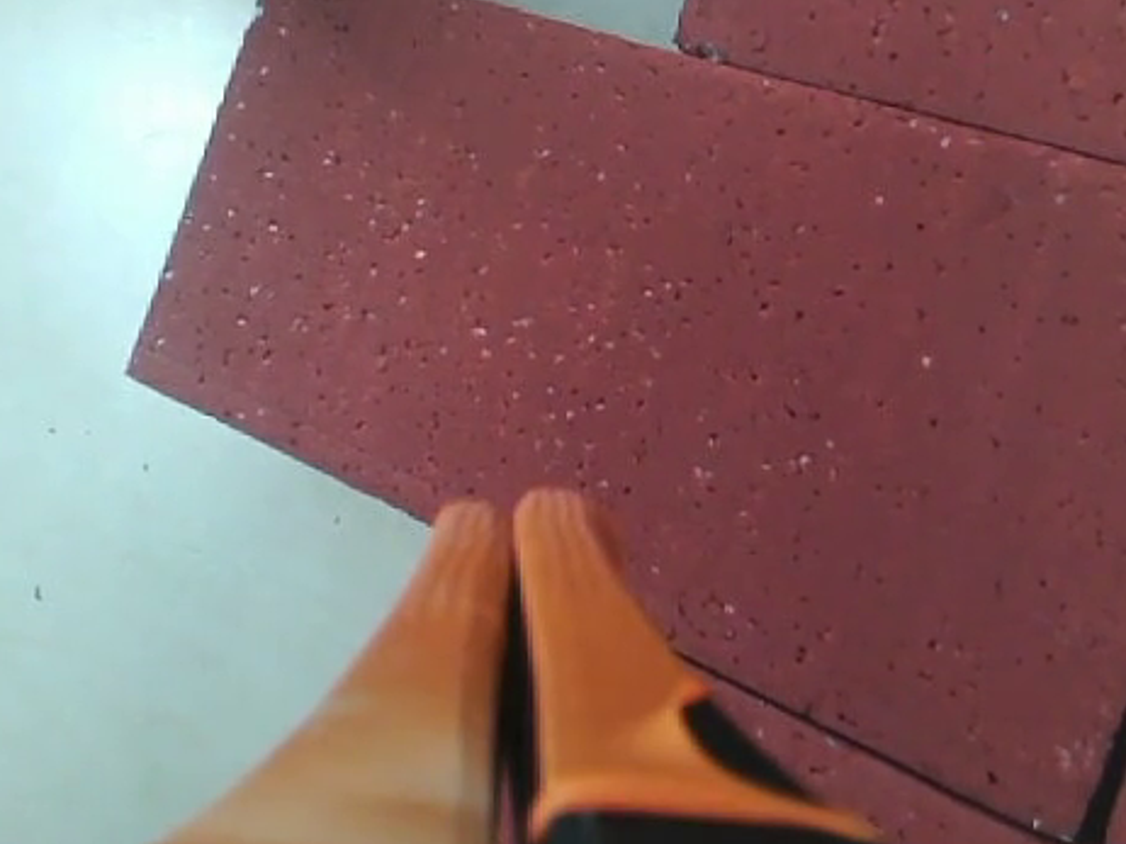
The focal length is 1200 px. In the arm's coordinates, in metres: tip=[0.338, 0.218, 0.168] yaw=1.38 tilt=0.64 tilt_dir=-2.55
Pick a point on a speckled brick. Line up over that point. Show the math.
Speckled brick: at (893, 375)
Where the gripper would land: (825, 485)
Offset right in the picture ≈ 0.013 m
Offset up in the picture ≈ 0.022 m
Picture right, in the arm's axes = (cos(yaw), sin(yaw)) = (cos(1.38), sin(1.38)) = (0.190, 0.982)
Picture up, in the arm's axes = (-sin(yaw), cos(yaw)) = (-0.982, 0.190)
Move = offset right · picture right + offset up · picture up = 0.013 · (0.190, 0.982) + 0.022 · (-0.982, 0.190) = (-0.019, 0.017) m
New position = tip + move = (0.338, 0.218) + (-0.019, 0.017) = (0.319, 0.235) m
Distance to move = √((-0.019)² + 0.017²) = 0.025 m
Lined up to begin with (within 0.02 m)? 0.025 ≥ 0.02, so no
